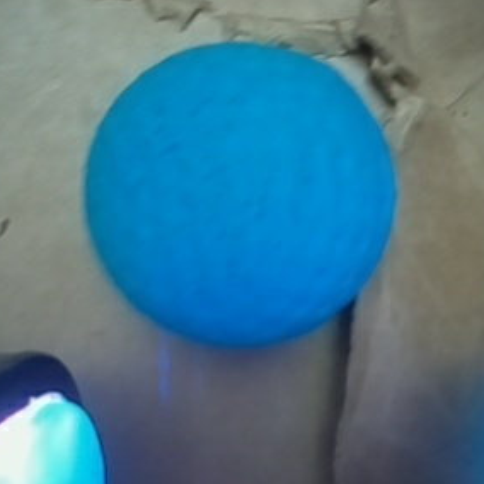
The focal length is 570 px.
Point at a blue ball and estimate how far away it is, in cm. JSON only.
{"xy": [242, 172], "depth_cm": 5.8}
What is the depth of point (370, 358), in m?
0.091
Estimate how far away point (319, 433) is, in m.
0.094
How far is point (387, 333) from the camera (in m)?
0.092
